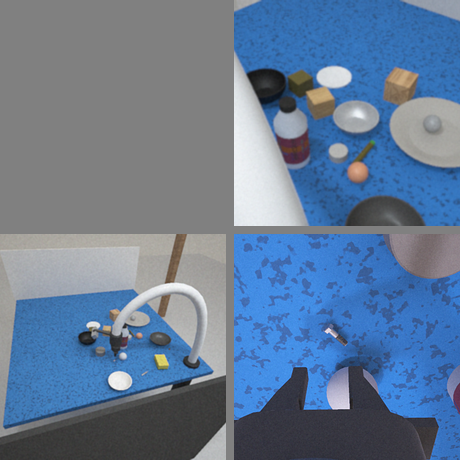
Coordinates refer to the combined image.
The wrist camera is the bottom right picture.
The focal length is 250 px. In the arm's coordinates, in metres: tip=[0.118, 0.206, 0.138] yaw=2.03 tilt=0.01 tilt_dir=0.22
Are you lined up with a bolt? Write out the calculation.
Bolt: pixel (335, 334)
Where the gripper would land: (330, 333)
Error right in the image ≈ 0.004 m
Error up in the image ≈ 0.000 m
Image right, in the arm's axes = (cos(yaw), sin(yaw)) = (cos(2.03), sin(2.03)) = (-0.443, 0.896)
Image up, in the arm's axes = (-sin(yaw), cos(yaw)) = (-0.896, -0.443)
Move = error right * image right + error up * image up = 0.004 * (-0.443, 0.896) + 0.000 * (-0.896, -0.443) = (-0.002, 0.004) m
New position = tip + move = (0.118, 0.206) + (-0.002, 0.004) = (0.116, 0.210) m
Distance to move = sqrt((-0.002)^2 + 0.004^2) = 0.004 m
Lined up (within 0.02 m)? 0.004 < 0.02, so yes
